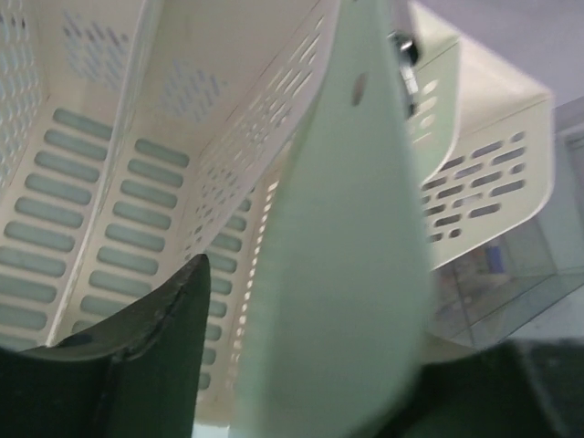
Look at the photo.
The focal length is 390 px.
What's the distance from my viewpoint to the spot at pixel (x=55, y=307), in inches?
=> Approx. 13.1 in
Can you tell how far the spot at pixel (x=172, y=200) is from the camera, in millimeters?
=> Approx. 401 mm
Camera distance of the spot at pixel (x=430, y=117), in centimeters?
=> Approx. 23.4 cm
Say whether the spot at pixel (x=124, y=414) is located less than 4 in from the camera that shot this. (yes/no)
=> Yes
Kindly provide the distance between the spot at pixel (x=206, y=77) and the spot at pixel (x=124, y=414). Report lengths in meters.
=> Approx. 0.285 m
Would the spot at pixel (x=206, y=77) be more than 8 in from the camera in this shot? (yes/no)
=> Yes
